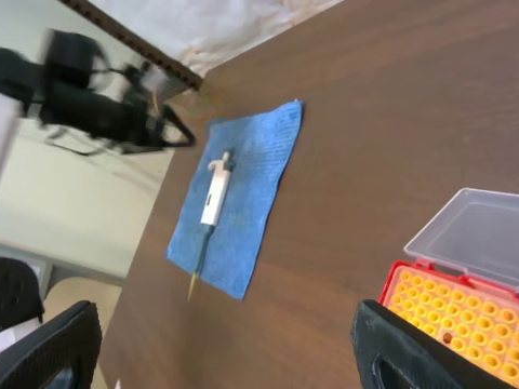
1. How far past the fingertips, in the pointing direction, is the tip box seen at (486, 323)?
about 7.6 centimeters
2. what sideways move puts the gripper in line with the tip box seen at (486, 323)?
right: 15.2 centimeters
